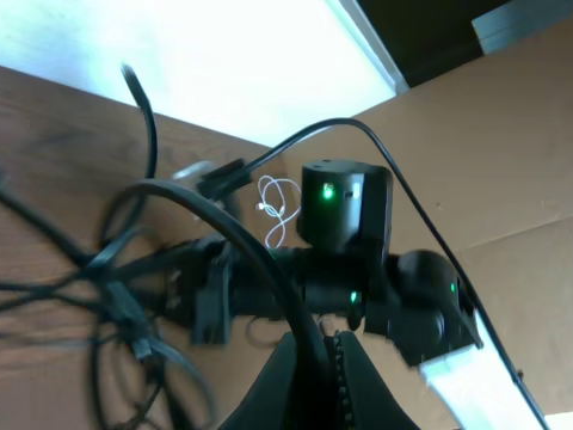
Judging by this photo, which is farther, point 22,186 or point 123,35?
point 123,35

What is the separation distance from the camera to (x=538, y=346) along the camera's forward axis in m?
0.812

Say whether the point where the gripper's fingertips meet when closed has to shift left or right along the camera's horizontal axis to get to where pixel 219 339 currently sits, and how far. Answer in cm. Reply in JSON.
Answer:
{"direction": "left", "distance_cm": 5.5}

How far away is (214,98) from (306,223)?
1.689 feet

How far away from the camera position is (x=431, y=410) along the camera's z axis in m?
0.933

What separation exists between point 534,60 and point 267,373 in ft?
3.233

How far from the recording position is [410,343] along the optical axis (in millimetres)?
272

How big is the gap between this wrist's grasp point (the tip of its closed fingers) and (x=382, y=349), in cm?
98.2

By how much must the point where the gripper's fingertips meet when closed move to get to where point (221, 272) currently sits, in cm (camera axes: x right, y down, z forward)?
(-5.3, 0.8, 18.8)

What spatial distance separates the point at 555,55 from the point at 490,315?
593mm

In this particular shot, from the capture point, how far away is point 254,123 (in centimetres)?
89.2

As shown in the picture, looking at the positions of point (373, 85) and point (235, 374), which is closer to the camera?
point (235, 374)

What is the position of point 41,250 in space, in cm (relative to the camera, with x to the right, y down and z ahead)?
(-27.6, 4.0, 46.0)

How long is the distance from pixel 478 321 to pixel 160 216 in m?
0.495

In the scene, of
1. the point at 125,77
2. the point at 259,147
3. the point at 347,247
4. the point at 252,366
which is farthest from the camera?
the point at 259,147

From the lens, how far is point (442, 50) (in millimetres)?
893

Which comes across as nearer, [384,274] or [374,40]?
[384,274]

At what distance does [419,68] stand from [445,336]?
809mm

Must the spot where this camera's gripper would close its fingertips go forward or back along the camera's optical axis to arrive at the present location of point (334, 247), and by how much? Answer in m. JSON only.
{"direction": "forward", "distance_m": 0.192}

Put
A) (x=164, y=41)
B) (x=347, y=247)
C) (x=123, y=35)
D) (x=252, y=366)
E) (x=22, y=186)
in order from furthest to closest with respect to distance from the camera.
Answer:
(x=252, y=366) > (x=164, y=41) > (x=123, y=35) > (x=22, y=186) > (x=347, y=247)

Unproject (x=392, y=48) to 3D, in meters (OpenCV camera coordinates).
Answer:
(0.232, -0.364, 0.830)

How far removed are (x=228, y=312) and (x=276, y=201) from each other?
2.366 ft

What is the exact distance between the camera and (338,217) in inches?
10.96

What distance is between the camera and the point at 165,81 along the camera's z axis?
630mm

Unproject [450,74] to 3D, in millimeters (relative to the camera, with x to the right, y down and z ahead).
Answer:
(388, -332, 885)

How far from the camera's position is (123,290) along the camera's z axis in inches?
12.18

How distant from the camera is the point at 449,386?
0.285 metres
